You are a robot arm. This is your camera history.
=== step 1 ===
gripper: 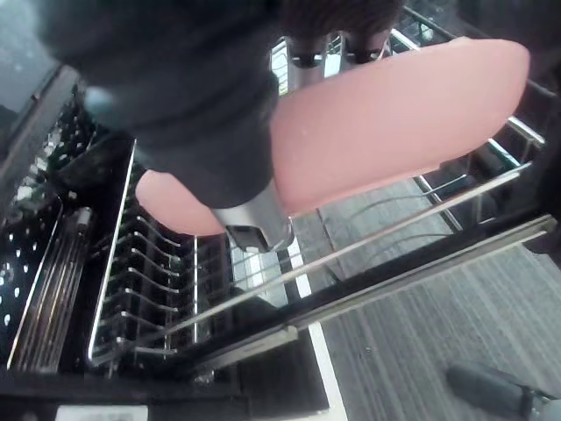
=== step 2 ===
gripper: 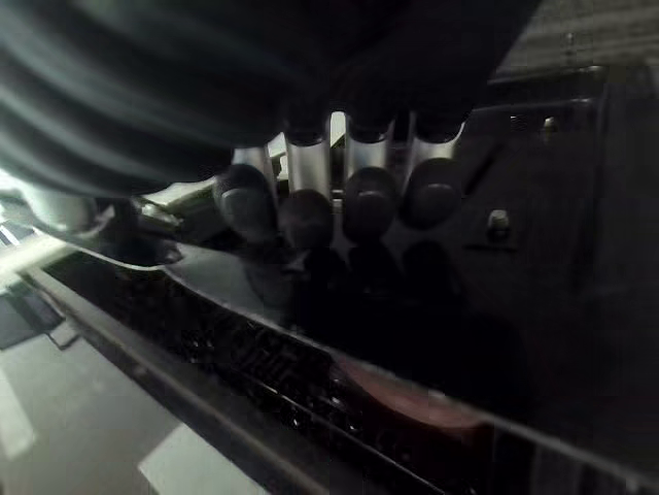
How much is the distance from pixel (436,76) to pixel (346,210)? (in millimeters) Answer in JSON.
{"value_mm": 38}
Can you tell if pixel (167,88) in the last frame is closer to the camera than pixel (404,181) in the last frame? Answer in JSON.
{"value": true}
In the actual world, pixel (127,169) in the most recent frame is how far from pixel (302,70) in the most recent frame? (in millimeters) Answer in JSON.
{"value_mm": 45}
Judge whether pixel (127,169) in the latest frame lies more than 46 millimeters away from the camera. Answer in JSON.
{"value": true}
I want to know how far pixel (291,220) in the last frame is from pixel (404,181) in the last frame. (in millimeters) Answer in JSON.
{"value_mm": 57}
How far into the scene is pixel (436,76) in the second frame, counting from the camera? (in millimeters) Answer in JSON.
{"value_mm": 72}
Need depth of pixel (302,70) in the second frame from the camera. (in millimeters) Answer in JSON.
{"value_mm": 62}
